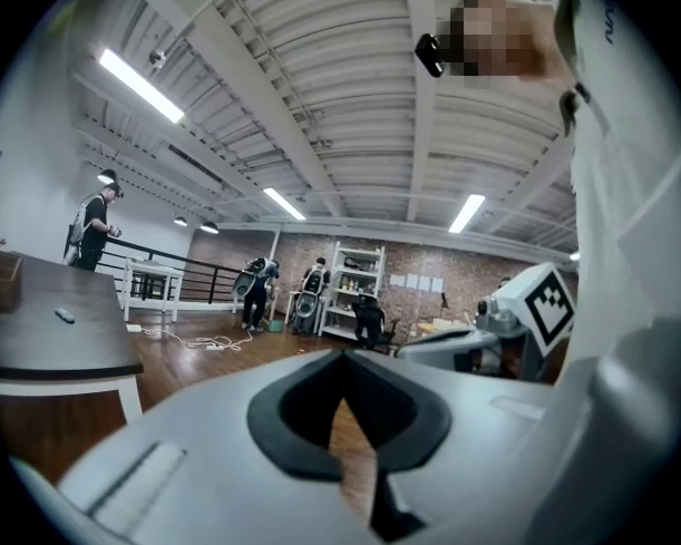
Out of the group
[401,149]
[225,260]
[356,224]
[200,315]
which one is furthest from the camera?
[225,260]

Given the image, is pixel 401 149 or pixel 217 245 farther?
pixel 217 245

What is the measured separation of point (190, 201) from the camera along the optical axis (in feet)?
13.95

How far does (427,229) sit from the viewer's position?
336.0 centimetres

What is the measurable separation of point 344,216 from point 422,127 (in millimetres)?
2854

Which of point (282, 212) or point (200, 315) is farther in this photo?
point (282, 212)

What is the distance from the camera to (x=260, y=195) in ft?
11.86

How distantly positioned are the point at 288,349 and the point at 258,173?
3.44 m

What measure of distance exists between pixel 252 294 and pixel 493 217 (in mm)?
4768

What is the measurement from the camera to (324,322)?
11.572ft

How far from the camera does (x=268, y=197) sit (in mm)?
3764

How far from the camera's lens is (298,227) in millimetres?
4685

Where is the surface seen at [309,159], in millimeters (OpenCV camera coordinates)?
(-472, -1712, 2259)

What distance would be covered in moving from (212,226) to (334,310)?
4103mm

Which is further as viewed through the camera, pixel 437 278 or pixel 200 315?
pixel 437 278

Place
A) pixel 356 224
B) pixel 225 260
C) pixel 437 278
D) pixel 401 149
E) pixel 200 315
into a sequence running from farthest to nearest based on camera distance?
pixel 225 260 > pixel 356 224 > pixel 437 278 > pixel 200 315 > pixel 401 149

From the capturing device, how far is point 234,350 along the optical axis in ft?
5.95

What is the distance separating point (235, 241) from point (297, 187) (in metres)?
3.08

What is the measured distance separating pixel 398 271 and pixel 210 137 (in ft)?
15.11

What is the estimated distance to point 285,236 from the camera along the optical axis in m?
4.79

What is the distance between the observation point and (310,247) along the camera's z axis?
4.51 m

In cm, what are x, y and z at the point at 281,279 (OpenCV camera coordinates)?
(-165.7, 18.8, 457.5)

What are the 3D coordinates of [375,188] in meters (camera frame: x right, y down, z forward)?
(0.664, -1.610, 3.011)
